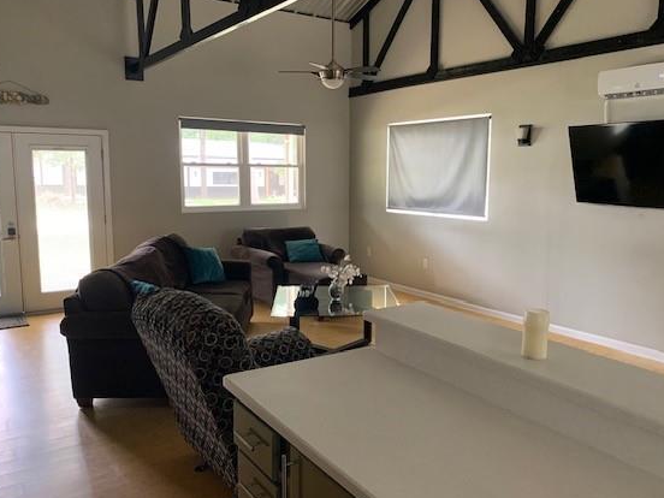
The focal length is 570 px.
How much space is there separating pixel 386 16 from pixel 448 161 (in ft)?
7.18

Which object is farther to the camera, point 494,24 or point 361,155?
point 361,155

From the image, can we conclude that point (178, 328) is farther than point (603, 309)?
No

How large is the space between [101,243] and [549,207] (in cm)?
483

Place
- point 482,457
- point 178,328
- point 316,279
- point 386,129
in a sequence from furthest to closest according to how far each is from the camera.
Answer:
point 386,129, point 316,279, point 178,328, point 482,457

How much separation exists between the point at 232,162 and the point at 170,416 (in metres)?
4.36

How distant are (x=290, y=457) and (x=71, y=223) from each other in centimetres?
566

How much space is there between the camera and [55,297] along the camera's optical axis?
6.39 meters

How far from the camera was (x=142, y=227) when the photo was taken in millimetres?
6797

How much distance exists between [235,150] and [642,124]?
4738 millimetres

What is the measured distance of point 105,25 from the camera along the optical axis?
6329mm

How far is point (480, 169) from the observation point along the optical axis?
627 centimetres

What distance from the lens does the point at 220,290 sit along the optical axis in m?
5.29

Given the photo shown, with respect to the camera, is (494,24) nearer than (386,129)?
Yes

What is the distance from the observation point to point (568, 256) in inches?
211

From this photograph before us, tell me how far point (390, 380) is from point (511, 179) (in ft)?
14.8

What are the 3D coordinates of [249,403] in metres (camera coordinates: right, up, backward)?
(-0.24, -0.45, -1.69)

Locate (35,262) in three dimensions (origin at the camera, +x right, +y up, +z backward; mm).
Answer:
(-3170, -149, -6229)

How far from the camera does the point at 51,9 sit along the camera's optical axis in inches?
237

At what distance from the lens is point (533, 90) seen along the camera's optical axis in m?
5.53

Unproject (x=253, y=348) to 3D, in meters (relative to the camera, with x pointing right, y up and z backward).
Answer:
(-0.37, -0.47, -2.71)

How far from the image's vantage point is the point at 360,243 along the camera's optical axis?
8.23m

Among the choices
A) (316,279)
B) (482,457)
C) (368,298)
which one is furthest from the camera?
(316,279)
